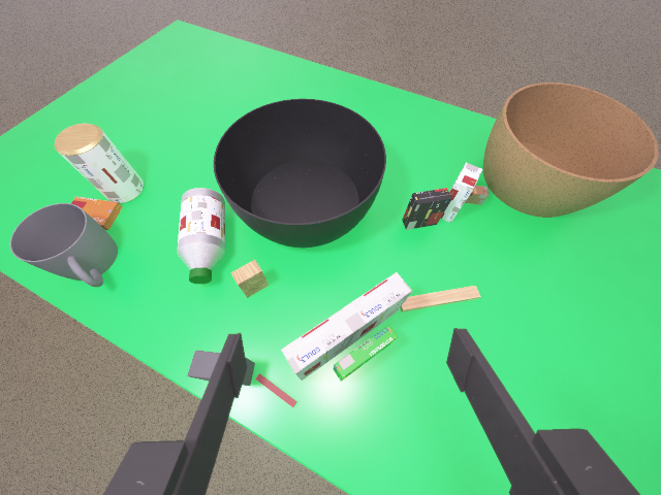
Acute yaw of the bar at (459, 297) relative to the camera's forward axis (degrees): 79
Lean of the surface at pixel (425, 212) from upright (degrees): 0
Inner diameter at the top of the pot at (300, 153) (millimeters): 246
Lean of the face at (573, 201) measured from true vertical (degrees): 8
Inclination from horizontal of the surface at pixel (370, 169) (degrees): 75
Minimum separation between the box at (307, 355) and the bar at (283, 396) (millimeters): 23
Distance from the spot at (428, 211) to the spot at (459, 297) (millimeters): 139
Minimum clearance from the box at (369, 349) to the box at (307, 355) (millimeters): 12
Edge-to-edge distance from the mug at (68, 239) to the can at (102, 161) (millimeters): 58
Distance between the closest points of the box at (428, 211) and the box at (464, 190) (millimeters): 6
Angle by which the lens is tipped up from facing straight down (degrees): 29
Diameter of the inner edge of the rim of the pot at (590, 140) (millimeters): 216
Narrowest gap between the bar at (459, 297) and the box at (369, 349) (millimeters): 44
